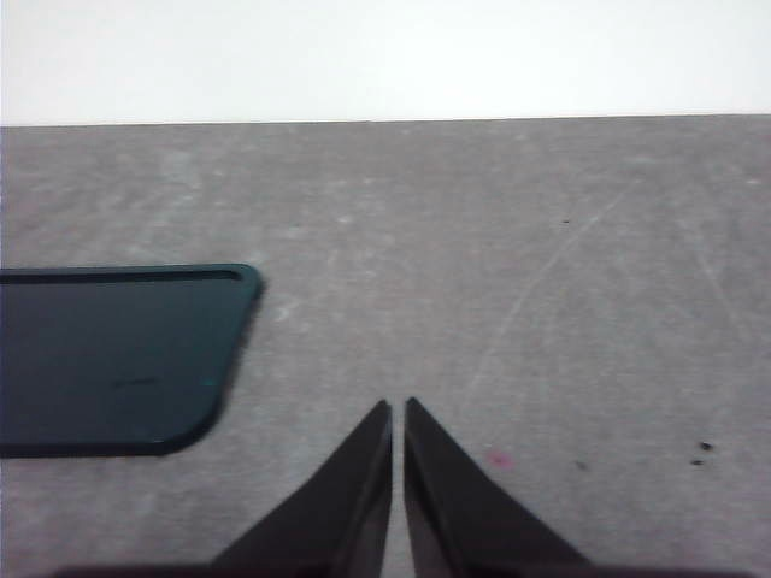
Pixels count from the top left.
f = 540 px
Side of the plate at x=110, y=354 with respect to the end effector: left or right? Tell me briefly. Left, I think.
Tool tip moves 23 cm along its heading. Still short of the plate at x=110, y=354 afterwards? no
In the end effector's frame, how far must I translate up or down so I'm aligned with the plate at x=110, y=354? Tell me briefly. The gripper should go 7.8 cm down.
